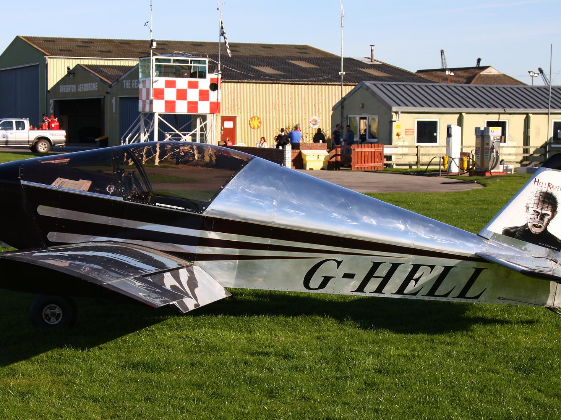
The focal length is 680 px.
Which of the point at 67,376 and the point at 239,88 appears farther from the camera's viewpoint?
the point at 239,88

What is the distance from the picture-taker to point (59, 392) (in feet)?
16.5

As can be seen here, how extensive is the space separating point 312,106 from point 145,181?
1246 inches

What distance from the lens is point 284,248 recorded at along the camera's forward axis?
6.53m

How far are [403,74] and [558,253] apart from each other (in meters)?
40.2

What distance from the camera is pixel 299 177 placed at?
7023 mm

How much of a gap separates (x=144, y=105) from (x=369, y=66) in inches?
852

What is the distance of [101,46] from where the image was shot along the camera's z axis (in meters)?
54.1

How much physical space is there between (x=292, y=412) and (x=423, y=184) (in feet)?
57.9

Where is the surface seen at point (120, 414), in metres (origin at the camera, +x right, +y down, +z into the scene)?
(-1.10, 1.42, 4.68)

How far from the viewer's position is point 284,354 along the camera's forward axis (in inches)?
235

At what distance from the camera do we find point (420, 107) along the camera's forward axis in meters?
30.5

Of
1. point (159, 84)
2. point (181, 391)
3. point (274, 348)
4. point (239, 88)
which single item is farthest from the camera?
point (239, 88)

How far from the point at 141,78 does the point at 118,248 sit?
76.8ft

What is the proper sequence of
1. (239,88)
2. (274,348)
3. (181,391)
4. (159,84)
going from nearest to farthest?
(181,391) < (274,348) < (159,84) < (239,88)

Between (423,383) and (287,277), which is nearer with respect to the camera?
(423,383)

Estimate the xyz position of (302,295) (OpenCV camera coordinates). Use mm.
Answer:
(260, 1034, 8255)

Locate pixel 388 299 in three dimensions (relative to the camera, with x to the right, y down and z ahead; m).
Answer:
(1.30, 1.08, 8.24)

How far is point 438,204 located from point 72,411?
1307 centimetres

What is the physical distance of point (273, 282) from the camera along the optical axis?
21.7ft

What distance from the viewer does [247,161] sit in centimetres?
706

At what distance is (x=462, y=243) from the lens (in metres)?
6.46

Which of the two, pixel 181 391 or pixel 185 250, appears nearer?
pixel 181 391
